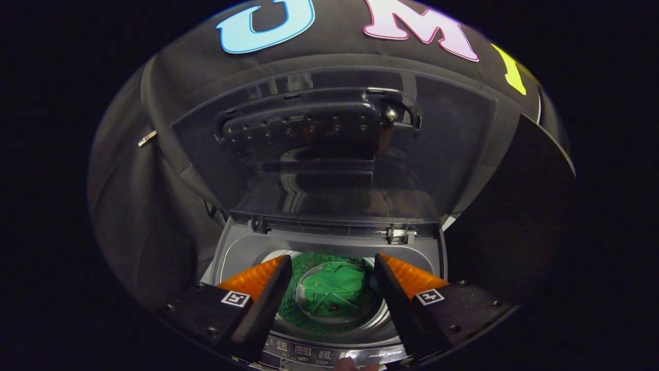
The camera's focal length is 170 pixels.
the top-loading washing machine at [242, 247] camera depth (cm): 25.7
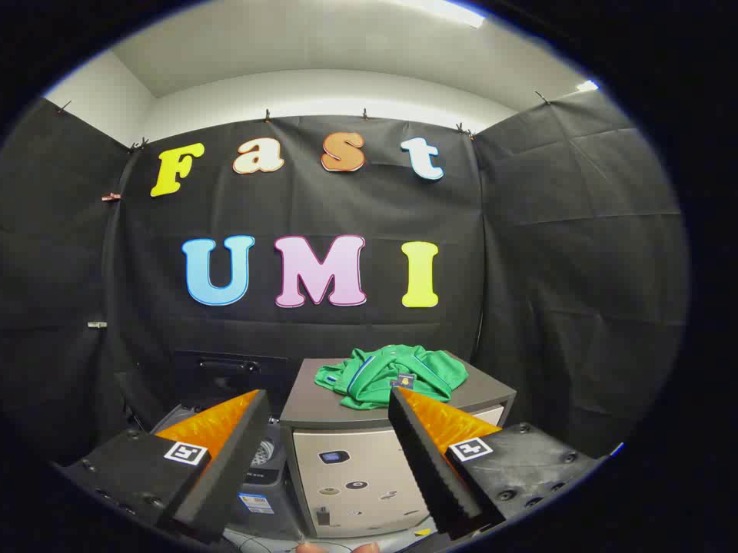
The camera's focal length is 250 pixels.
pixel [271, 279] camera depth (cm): 91.3
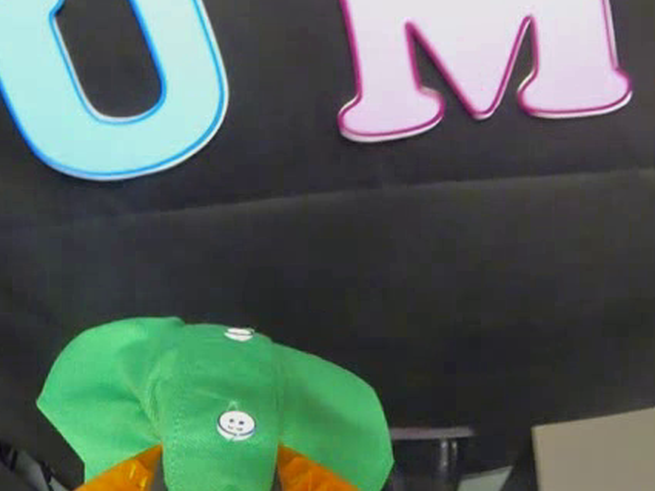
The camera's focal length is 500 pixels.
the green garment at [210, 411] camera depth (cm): 11.8
